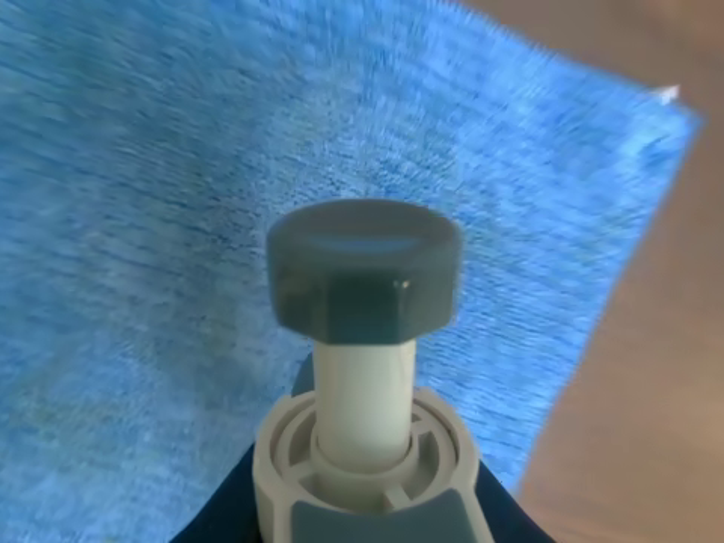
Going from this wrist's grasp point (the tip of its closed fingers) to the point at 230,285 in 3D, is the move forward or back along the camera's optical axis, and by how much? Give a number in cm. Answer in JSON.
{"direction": "forward", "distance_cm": 11.6}

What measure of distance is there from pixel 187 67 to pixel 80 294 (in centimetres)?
10.5

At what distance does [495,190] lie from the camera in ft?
0.739

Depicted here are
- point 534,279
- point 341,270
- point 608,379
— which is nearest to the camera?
point 341,270

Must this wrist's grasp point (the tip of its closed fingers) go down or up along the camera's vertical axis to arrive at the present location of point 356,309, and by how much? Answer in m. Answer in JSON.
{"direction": "up", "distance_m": 0.031}

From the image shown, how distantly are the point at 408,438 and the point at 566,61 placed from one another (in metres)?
0.215

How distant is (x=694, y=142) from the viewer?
244 mm

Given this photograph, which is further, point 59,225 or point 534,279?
point 534,279

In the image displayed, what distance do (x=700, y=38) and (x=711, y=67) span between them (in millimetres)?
15

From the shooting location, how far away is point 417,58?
211mm

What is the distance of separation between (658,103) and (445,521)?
24.6 centimetres

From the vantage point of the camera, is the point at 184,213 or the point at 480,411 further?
the point at 480,411

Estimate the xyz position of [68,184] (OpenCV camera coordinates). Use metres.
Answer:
(-0.120, -0.035, 0.196)

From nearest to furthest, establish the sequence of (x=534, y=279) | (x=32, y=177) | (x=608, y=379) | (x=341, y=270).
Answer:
(x=341, y=270), (x=32, y=177), (x=534, y=279), (x=608, y=379)

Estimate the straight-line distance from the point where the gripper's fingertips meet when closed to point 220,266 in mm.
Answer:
134

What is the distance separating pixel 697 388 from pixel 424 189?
18.8cm

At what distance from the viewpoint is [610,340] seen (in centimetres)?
25.3

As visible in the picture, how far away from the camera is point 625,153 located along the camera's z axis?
227 mm

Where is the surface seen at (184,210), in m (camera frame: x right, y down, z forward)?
(-0.075, -0.026, 0.205)

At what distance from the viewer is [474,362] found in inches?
9.29

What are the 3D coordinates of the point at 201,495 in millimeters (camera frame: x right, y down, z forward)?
(-74, 104, 223)

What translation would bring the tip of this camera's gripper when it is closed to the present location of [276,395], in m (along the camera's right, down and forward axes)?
(-0.036, 0.021, 0.126)

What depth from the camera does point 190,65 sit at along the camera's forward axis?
7.77 inches

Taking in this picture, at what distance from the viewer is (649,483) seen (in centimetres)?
27.0

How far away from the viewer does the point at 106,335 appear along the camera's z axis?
8.11 inches

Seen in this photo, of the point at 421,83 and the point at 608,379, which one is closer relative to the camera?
the point at 421,83

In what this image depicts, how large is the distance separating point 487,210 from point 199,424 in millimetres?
163
